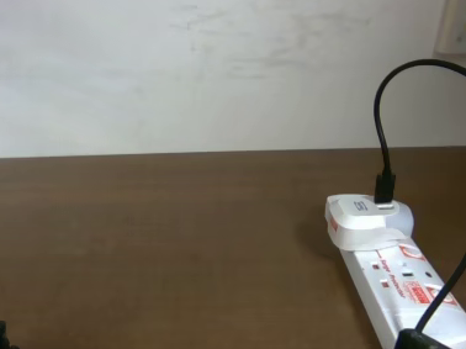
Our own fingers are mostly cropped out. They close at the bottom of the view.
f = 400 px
Figure out whether the white adapter lies left or right of the hand.
right
how far ahead of the gripper tips is the white adapter along its axis
Measure in mm. Digits only.
197
